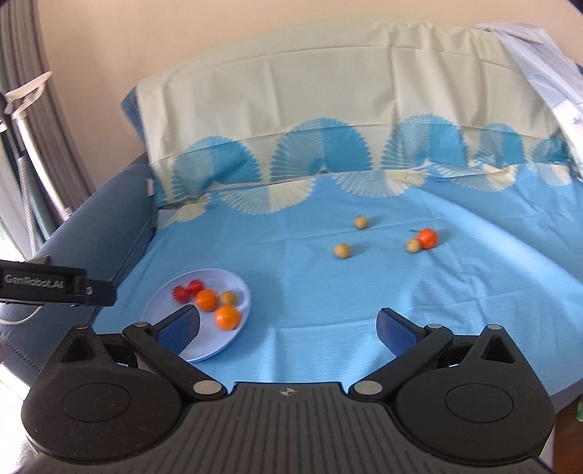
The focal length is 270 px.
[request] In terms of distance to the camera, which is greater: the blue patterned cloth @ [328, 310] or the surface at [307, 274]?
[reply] surface at [307, 274]
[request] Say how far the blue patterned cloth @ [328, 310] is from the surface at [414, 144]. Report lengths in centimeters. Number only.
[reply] 52.4
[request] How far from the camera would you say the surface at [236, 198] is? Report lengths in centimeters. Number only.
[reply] 70.3
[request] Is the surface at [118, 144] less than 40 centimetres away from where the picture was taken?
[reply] no
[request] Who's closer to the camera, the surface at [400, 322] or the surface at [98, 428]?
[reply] surface at [98, 428]
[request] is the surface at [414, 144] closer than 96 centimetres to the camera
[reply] yes
